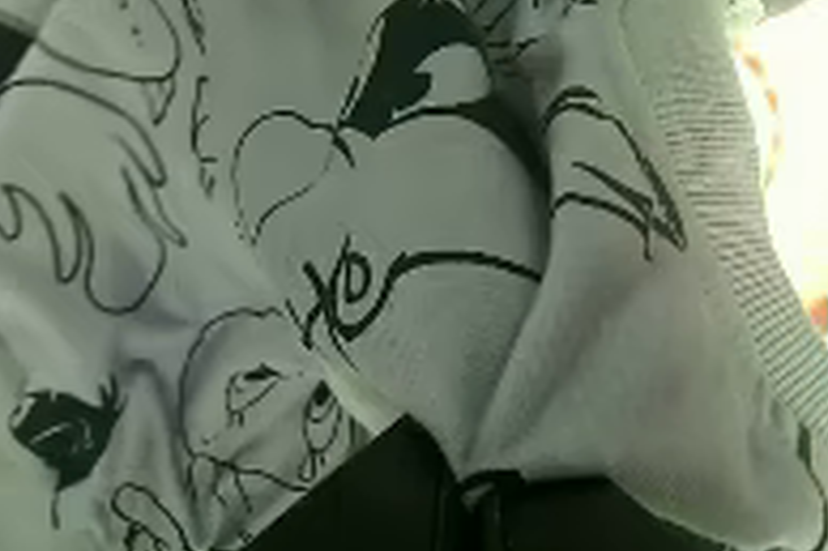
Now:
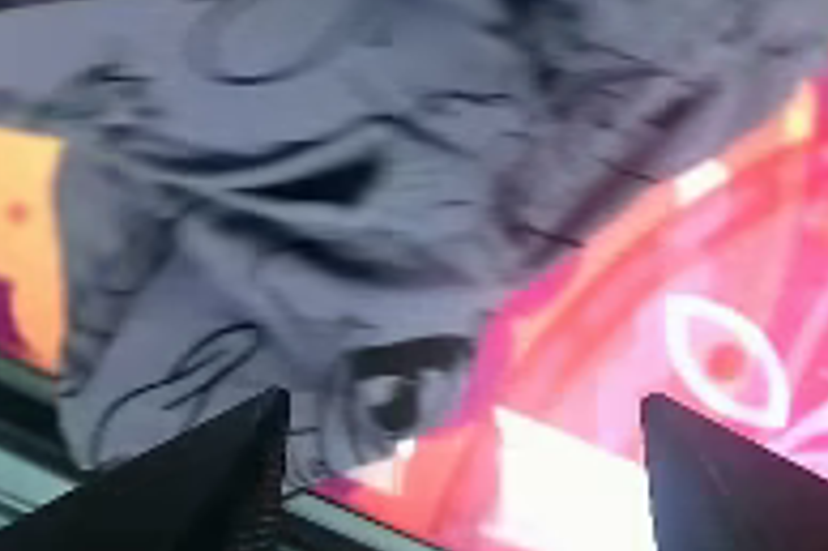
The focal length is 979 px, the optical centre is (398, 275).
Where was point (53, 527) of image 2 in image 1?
on the gripper
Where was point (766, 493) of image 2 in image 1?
on the gripper
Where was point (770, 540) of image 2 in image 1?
on the gripper
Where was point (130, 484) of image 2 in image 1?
on the gripper
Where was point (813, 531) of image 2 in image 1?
on the gripper
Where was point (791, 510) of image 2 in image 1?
on the gripper
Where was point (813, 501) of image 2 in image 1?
on the gripper
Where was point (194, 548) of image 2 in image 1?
on the gripper
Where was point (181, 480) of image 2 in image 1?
on the gripper
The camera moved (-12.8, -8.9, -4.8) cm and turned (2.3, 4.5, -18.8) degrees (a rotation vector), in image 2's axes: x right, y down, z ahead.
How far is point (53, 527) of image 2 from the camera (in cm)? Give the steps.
In image 1: it moves with the camera, so can't triangulate
Depth ≈ 11.4 cm
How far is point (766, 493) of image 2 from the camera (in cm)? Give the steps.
In image 1: it moves with the camera, so can't triangulate
Depth ≈ 13.2 cm
